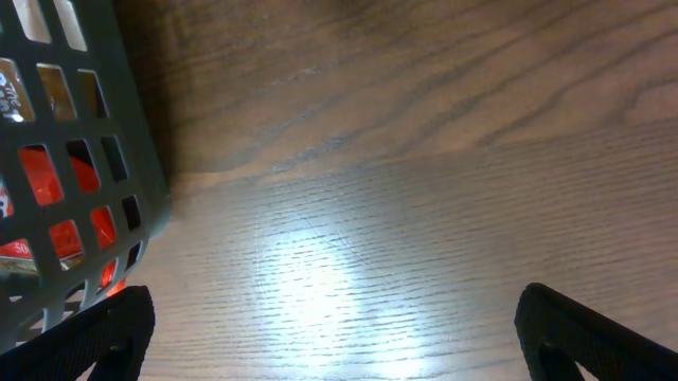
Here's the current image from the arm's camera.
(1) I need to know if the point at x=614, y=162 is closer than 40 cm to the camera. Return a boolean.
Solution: true
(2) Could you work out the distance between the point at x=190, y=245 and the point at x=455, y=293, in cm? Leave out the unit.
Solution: 19.4
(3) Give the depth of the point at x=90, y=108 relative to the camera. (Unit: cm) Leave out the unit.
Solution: 18.0
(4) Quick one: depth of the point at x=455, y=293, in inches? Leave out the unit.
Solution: 9.1
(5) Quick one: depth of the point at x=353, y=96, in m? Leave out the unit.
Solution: 0.210
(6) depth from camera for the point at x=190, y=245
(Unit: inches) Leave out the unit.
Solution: 10.2
